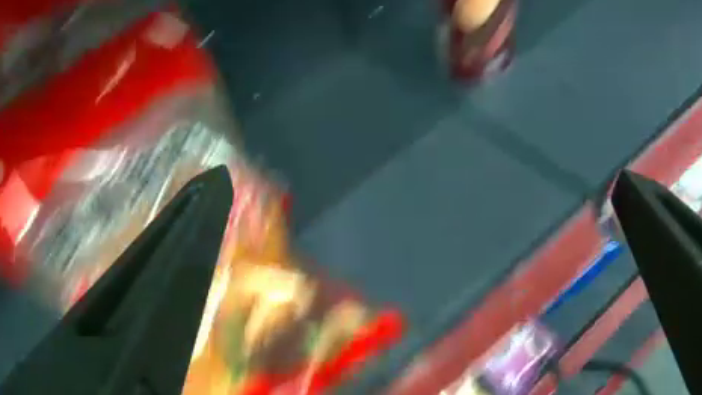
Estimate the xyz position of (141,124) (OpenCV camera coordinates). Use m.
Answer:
(-0.122, -0.043, 0.304)

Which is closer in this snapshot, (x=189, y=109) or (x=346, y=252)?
(x=189, y=109)

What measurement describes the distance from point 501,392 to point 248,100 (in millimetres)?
492

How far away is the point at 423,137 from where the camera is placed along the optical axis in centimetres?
41.4

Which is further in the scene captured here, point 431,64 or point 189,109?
point 431,64

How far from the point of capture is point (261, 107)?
19.13 inches

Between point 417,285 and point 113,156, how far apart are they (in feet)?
0.667

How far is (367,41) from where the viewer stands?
0.505m

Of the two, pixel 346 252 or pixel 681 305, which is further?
pixel 346 252

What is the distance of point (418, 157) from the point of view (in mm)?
403

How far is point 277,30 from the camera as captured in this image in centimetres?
45.9

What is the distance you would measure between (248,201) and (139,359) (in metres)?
0.227

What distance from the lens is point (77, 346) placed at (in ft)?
0.256

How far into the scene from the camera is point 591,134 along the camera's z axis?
1.216ft

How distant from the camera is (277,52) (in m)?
0.470

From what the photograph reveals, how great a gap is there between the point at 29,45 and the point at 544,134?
35.7 cm

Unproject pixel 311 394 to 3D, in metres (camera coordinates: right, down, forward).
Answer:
(-0.023, 0.118, 0.299)
